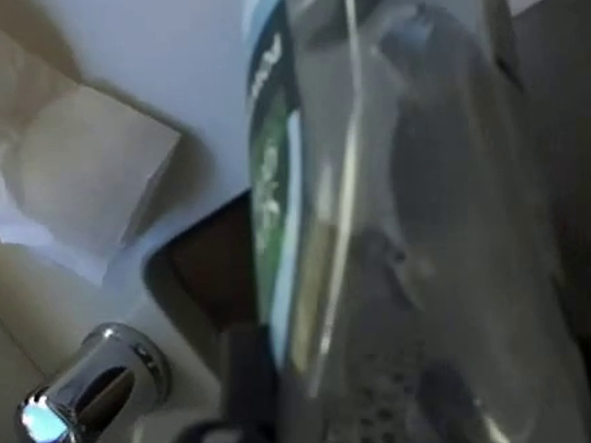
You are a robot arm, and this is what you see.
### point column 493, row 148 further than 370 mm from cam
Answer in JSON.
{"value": false}

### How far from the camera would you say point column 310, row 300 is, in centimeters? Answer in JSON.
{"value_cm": 15.5}

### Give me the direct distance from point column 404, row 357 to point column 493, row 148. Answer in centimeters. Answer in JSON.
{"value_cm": 3.8}

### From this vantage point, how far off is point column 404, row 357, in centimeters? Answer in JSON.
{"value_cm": 14.8}

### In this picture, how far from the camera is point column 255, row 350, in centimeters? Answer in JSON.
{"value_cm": 15.1}

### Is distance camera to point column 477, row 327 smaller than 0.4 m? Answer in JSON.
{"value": true}

